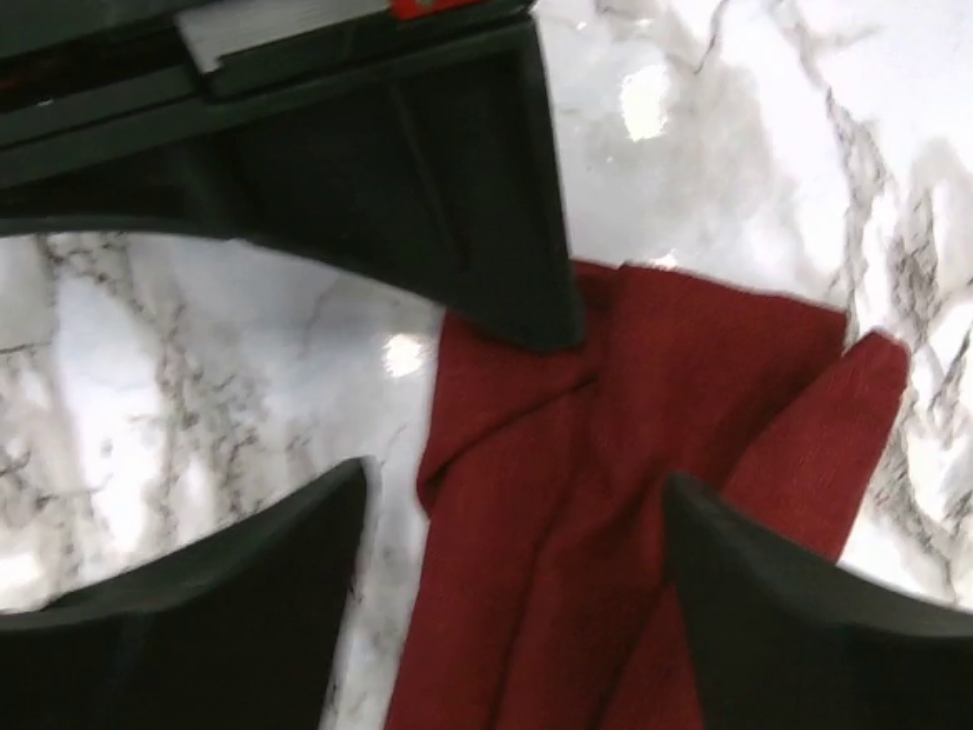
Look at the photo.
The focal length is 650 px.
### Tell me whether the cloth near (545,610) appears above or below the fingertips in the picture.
Below

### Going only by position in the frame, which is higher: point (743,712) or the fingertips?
The fingertips

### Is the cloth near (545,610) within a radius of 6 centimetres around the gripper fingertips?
Yes

